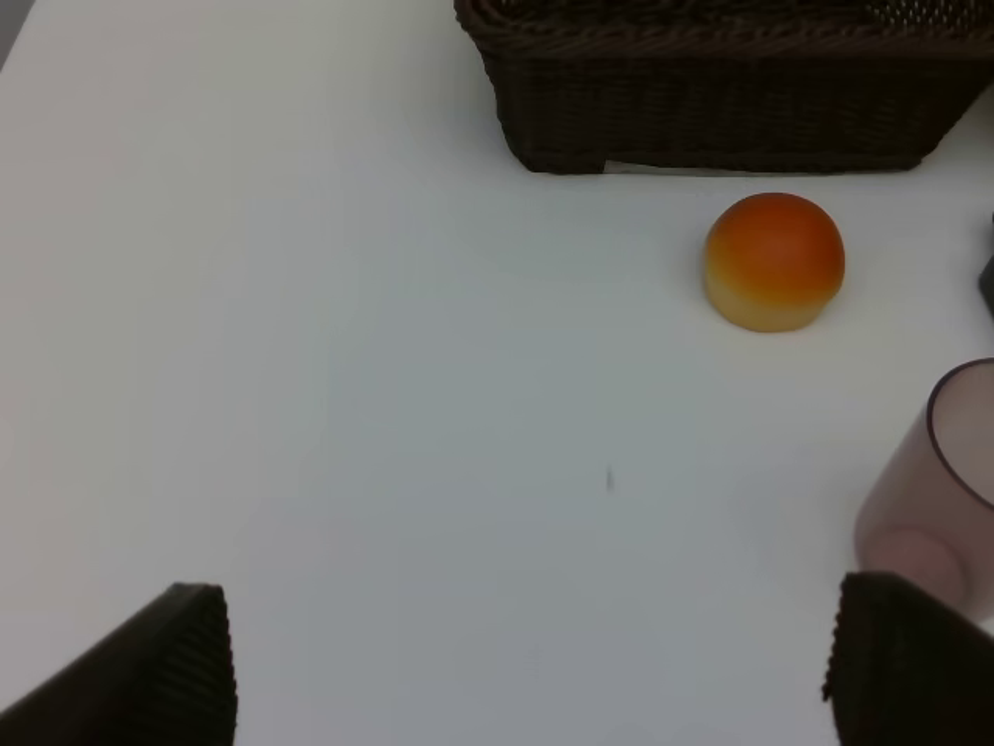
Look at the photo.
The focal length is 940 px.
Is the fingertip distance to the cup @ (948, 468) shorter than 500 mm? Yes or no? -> Yes.
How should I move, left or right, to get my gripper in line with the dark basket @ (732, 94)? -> right
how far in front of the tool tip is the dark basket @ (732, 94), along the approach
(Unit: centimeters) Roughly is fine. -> 38
